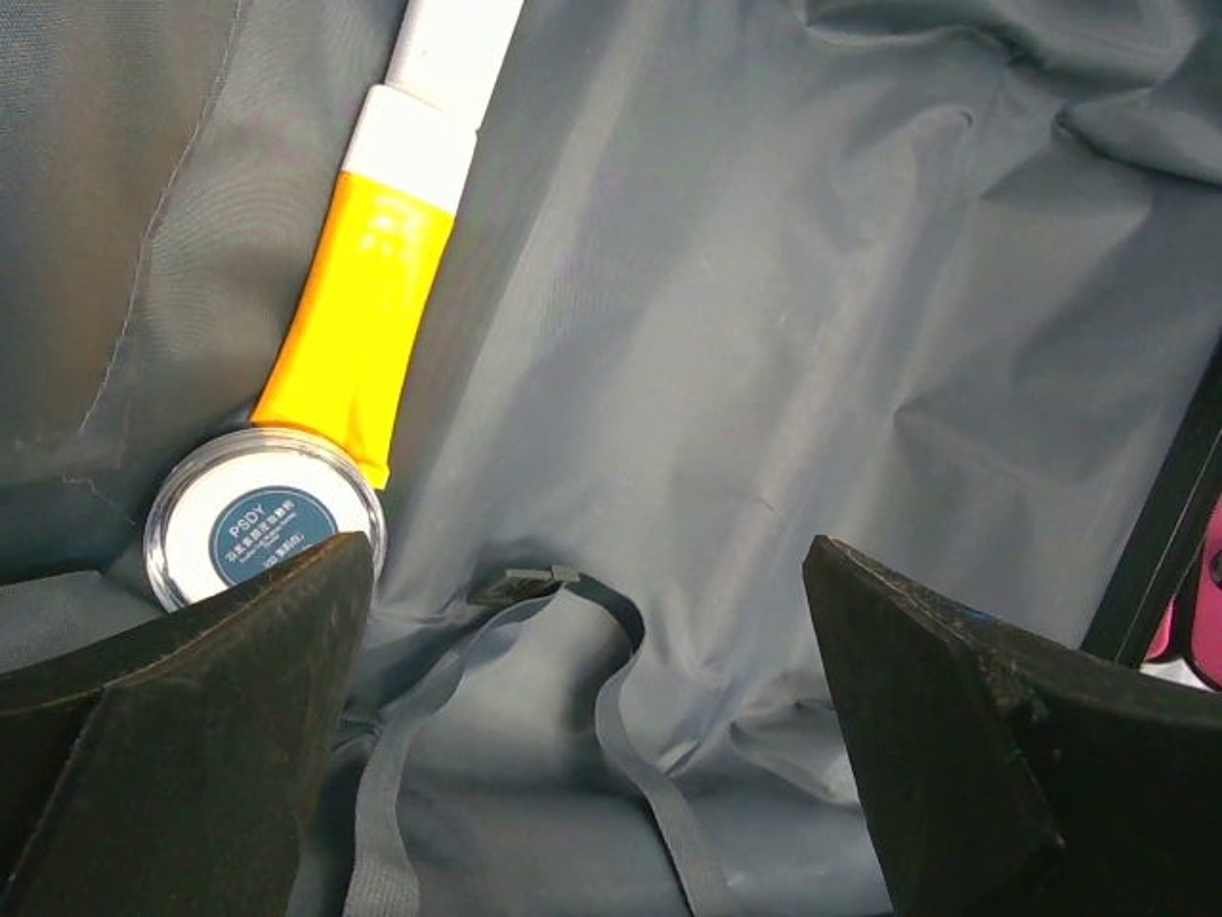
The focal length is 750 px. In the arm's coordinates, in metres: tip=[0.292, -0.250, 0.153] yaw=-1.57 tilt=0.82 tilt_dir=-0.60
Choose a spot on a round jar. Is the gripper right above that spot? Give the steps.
Round jar: pixel (256, 495)
Going straight down, the gripper lands at: (416, 453)
Offset right in the picture ≈ -0.050 m
Offset up in the picture ≈ -0.004 m
Picture right, in the arm's axes = (cos(yaw), sin(yaw)) = (cos(-1.57), sin(-1.57)) = (0.001, -1.000)
Picture up, in the arm's axes = (-sin(yaw), cos(yaw)) = (1.000, 0.001)
Move = offset right × picture right + offset up × picture up = -0.050 × (0.001, -1.000) + (-0.004) × (1.000, 0.001) = (-0.004, 0.050) m
New position = tip + move = (0.292, -0.250) + (-0.004, 0.050) = (0.288, -0.200) m
Length of the move = √((-0.004)² + 0.050²) = 0.050 m
Lined up (within 0.02 m)? 0.050 ≥ 0.02, so no
